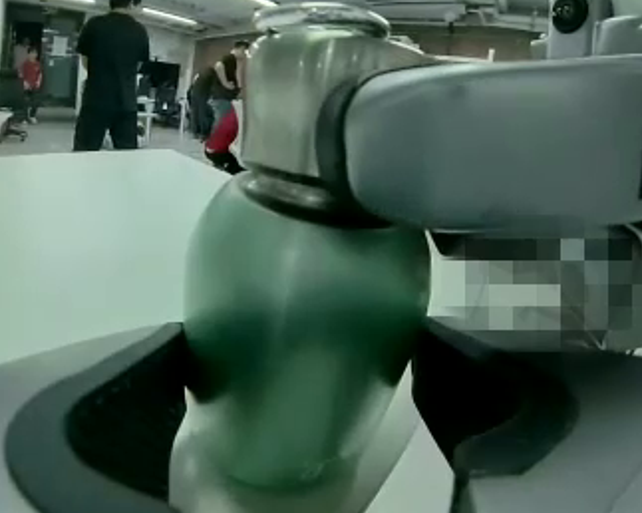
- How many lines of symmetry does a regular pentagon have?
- Five lines
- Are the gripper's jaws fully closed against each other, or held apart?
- Open, held apart
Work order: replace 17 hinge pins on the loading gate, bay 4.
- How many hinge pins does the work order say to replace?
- The work order says to replace 17 hinge pins.
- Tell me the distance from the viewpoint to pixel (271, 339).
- 3.4 in
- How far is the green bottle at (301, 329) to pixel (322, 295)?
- 0.5 in
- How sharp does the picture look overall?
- The picture is rather soft and blurry, with little fine detail.
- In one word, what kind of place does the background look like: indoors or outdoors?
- Indoors
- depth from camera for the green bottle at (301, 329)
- 3.3 in
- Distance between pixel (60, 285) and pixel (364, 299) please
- 8.1 in
